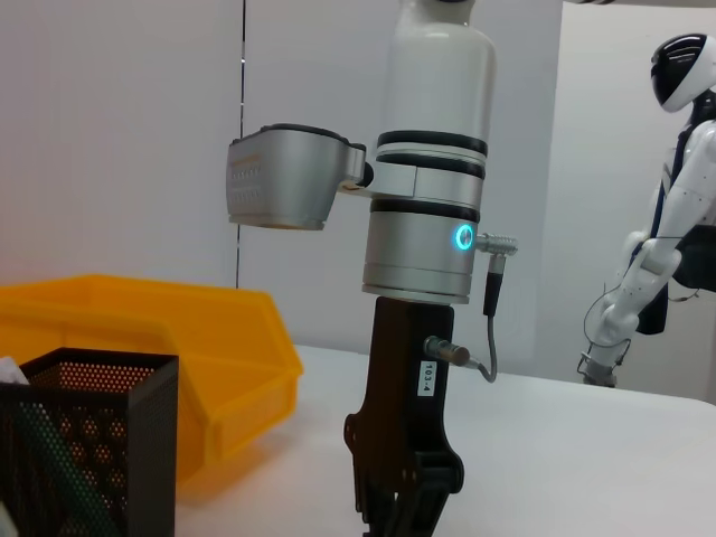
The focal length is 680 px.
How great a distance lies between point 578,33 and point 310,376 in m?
2.009

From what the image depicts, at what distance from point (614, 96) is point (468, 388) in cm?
189.3

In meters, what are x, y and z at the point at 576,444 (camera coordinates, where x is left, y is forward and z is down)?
(-0.195, 0.594, 0.150)

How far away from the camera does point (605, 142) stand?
234.3cm

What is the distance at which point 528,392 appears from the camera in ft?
2.421

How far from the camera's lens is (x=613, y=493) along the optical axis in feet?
1.639

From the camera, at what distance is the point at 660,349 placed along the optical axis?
235.4cm

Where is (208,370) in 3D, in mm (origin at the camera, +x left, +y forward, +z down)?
(119, 572, 83)

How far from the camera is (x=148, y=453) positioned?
0.356 m

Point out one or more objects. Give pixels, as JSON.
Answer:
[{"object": "black mesh pen holder", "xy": [113, 448]}]

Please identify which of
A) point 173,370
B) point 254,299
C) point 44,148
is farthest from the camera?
point 44,148

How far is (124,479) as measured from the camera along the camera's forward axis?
333 mm

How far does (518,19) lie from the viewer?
0.792 metres

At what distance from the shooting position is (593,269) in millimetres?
2409

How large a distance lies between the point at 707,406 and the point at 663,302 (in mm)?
1402

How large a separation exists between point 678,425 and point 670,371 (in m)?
1.876

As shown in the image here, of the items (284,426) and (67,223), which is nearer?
(284,426)

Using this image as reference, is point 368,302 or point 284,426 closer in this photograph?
point 284,426
